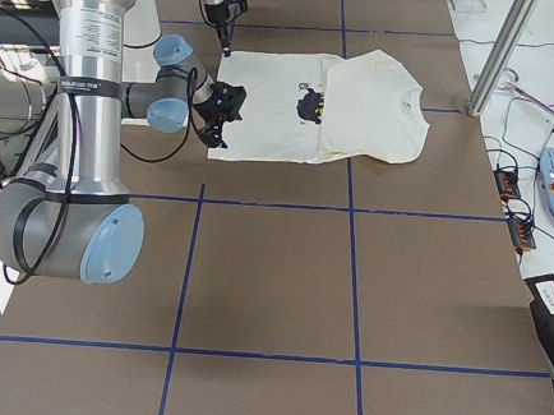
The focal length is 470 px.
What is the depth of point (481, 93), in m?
1.36
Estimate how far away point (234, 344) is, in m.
1.03
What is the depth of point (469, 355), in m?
1.02
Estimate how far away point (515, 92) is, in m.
1.64
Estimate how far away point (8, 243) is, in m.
0.66
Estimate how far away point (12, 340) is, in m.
1.03
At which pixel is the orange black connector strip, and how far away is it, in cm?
(520, 222), 128.7 cm
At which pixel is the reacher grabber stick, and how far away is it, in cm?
(508, 84), 166.4 cm
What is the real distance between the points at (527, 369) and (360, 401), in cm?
36.6
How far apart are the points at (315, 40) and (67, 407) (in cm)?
136.2
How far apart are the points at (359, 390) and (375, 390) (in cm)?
3.5
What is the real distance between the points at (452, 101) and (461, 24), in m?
0.62
